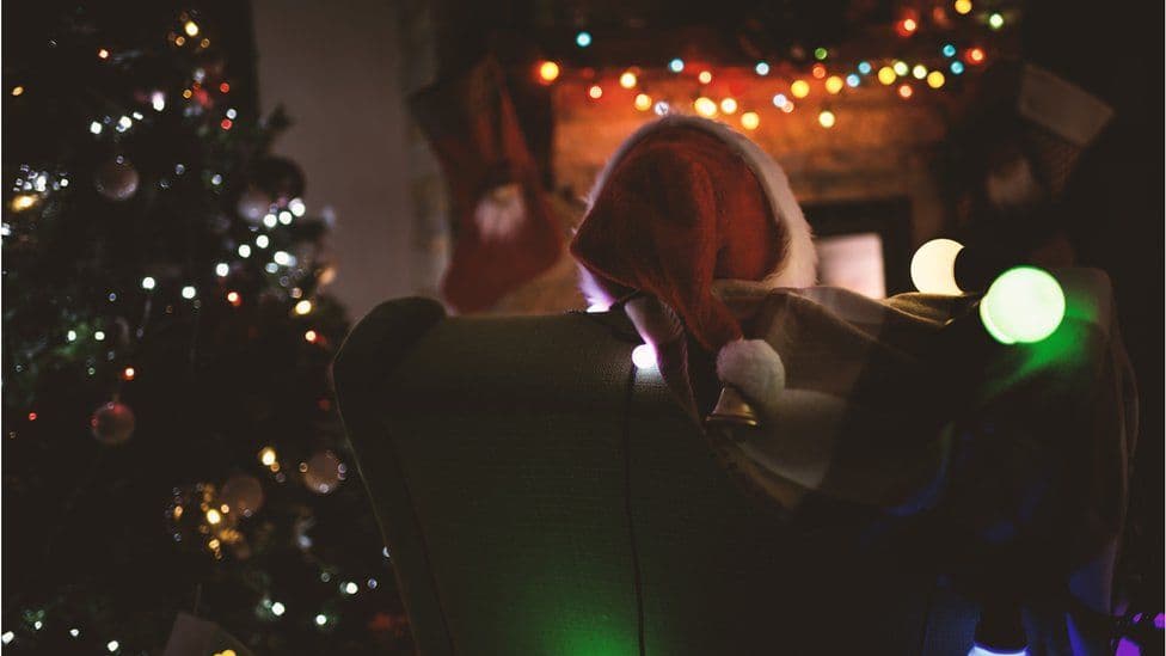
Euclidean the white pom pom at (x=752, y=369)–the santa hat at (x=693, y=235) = 0.3 meters
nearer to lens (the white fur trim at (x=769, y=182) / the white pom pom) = The white pom pom
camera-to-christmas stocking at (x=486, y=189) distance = 2.8 meters
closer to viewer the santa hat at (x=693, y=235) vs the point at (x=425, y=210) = The santa hat at (x=693, y=235)
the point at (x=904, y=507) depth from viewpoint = 1.2 meters
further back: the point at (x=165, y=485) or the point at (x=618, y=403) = The point at (x=165, y=485)
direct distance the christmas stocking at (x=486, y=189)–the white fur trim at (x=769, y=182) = 1.3 meters
